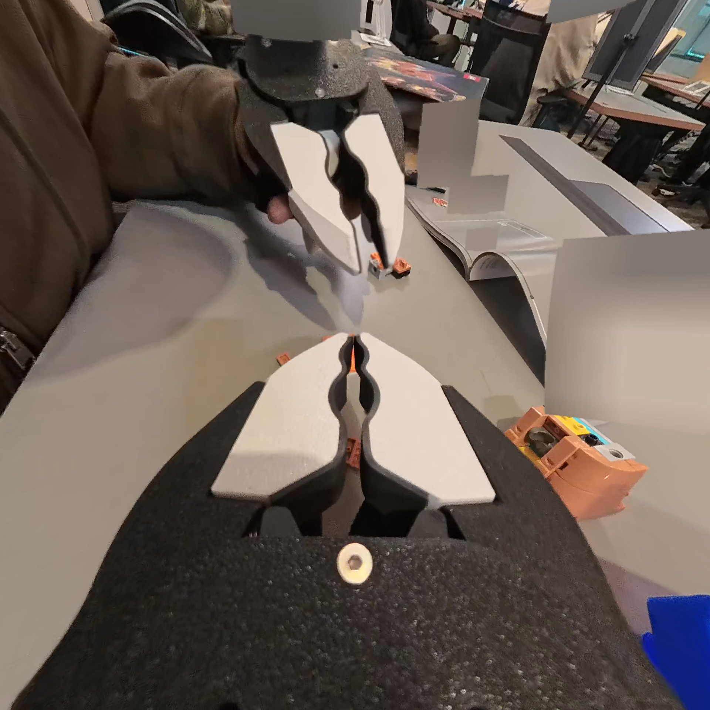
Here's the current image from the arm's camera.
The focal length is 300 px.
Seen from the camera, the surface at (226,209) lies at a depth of 0.31 m.
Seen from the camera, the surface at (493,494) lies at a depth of 0.07 m.
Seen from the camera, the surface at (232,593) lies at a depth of 0.05 m.
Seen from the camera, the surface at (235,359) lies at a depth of 0.20 m.
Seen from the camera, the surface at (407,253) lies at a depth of 0.31 m.
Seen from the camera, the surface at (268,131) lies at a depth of 0.16 m.
